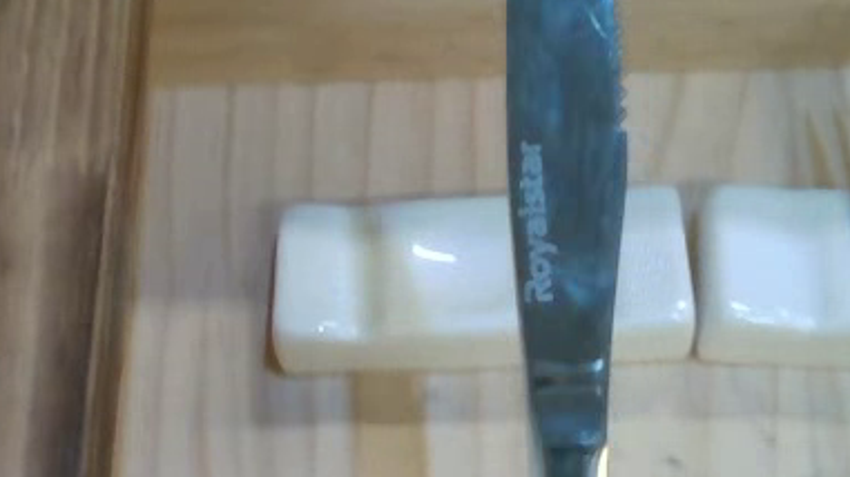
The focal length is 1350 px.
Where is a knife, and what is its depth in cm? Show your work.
Pixel: (563, 47)
Opposite edges: (511, 220), (620, 216)
Apparent size = √((620 - 511)² + (220 - 216)²) = 109 px
Real size ≈ 1.3 cm
Distance from the camera = focal length × real size / apparent size = 1350 × 1.3 / 109 = 16.1 cm
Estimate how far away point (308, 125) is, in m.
0.38
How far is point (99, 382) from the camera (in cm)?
24.6
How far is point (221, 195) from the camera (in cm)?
37.5
